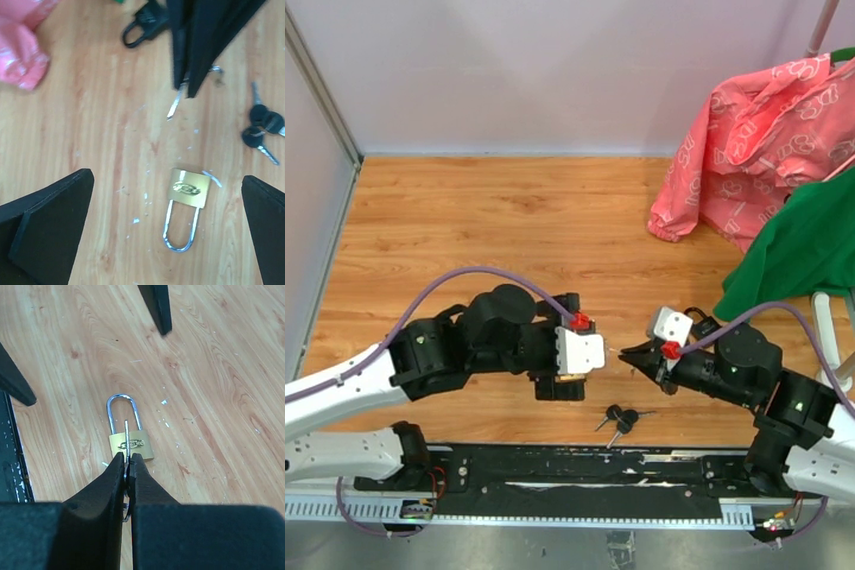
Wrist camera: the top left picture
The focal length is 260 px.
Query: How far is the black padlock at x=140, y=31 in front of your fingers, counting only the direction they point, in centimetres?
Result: approximately 34.6 centimetres
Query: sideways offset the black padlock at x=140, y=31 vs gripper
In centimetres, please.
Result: left by 5.3 centimetres
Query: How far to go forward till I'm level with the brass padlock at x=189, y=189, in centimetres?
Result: approximately 10.1 centimetres
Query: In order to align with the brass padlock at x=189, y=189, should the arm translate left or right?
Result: right
